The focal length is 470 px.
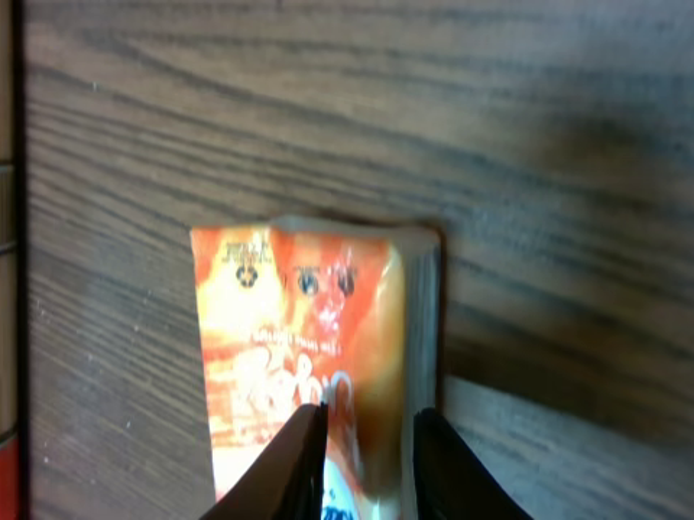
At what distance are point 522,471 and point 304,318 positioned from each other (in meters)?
0.061

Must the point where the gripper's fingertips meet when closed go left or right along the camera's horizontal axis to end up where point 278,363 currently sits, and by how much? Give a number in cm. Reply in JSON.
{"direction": "left", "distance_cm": 2.0}

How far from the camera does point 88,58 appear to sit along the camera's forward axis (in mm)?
142

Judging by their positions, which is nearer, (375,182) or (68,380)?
(375,182)

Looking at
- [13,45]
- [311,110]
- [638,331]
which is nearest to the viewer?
[638,331]

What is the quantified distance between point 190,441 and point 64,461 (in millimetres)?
71

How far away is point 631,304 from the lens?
8.9 centimetres

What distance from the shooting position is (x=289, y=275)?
102 mm

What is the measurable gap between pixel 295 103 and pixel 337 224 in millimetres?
32

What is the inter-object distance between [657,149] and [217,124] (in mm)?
102

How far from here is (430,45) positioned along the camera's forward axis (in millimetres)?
98

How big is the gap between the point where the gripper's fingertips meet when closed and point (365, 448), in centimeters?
0.4

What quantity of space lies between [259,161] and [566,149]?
2.87 inches

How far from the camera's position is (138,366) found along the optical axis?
15.7cm

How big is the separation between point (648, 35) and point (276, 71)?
7.9 centimetres

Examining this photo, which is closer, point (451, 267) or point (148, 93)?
point (451, 267)

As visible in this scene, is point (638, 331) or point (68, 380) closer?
point (638, 331)

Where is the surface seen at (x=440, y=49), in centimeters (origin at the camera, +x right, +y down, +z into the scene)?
(2.0, -4.4, 9.7)

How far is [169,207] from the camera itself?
13.8cm

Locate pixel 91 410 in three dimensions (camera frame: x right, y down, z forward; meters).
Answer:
(-0.091, 0.054, 0.172)

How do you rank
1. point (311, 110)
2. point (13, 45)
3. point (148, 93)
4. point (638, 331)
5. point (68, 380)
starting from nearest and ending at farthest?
1. point (638, 331)
2. point (311, 110)
3. point (148, 93)
4. point (13, 45)
5. point (68, 380)

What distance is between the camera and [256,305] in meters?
0.108

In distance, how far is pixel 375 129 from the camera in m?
0.106

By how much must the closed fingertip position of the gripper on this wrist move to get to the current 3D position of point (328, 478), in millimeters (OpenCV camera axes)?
(-9, 12, 5)

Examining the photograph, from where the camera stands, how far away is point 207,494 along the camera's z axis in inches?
6.04

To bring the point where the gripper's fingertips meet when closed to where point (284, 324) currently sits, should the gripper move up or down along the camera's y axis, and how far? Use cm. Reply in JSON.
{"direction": "up", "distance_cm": 2.0}

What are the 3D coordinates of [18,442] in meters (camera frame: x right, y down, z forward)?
(-0.130, 0.072, 0.192)
